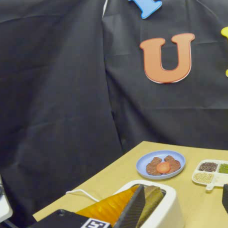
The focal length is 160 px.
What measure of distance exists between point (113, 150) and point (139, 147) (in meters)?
0.28

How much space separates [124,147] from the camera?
109.8cm

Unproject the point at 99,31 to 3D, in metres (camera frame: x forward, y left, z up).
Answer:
(0.960, 0.168, 0.616)

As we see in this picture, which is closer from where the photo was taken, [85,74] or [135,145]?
[85,74]

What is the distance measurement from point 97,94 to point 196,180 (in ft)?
2.54

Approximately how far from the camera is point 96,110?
1.00 meters

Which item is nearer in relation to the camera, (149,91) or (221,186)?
(221,186)

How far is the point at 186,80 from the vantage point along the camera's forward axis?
0.74 m

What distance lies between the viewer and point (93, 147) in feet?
3.20

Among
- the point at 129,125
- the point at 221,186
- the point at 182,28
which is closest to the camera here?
the point at 221,186

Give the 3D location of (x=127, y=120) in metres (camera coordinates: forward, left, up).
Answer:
(1.017, -0.087, -0.048)

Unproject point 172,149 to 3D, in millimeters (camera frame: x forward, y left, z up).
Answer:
(724, -273, -200)

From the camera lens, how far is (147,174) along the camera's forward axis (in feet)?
1.75

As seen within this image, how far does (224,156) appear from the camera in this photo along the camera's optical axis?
0.53 m

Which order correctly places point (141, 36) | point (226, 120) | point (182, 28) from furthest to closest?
point (141, 36) → point (182, 28) → point (226, 120)

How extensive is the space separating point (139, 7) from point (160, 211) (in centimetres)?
113.8

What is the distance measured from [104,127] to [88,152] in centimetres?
20.4

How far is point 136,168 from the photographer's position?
1.948 ft

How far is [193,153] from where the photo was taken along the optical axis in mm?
644

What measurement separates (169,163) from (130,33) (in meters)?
0.87

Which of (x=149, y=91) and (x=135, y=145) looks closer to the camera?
(x=149, y=91)

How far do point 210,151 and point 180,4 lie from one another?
0.94m

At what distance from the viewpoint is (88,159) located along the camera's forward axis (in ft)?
3.11
